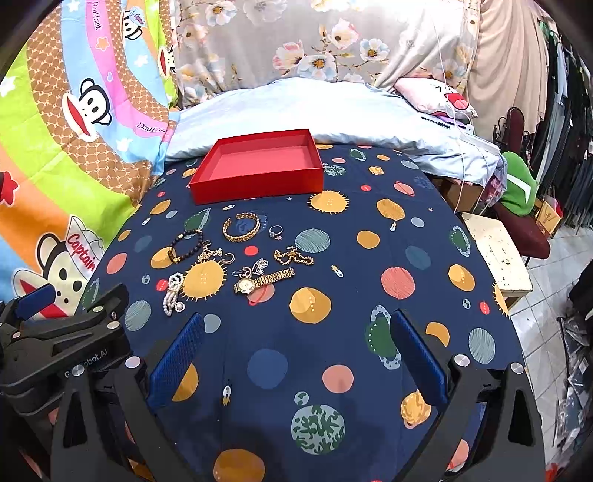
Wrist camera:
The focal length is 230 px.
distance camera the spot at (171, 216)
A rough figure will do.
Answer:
It's about 39 cm away.
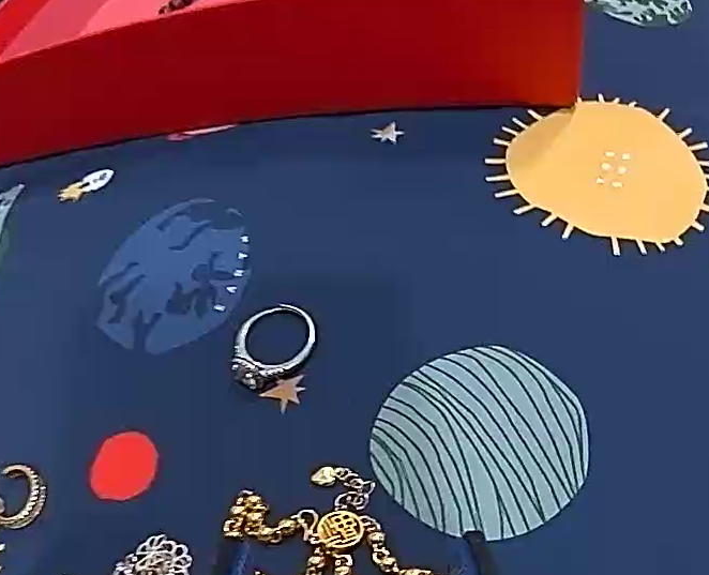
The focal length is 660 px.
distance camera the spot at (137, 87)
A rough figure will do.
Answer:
It's about 22 cm away.
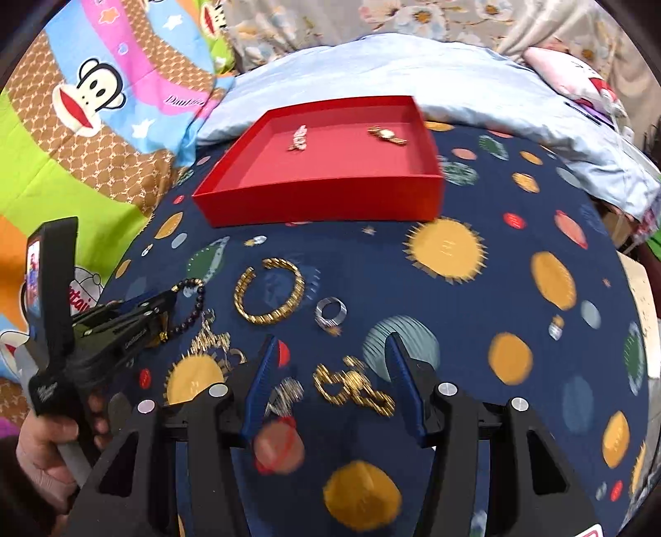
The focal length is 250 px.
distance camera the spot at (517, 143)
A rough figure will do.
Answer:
It's about 29 cm away.
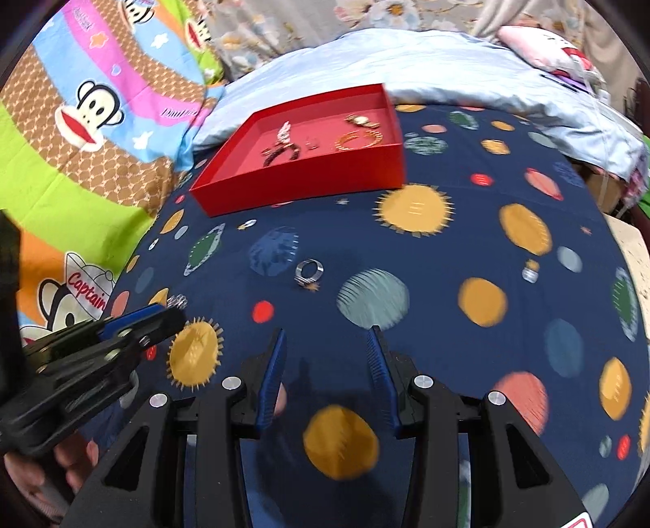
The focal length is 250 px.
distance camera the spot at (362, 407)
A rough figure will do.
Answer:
It's about 14 cm away.
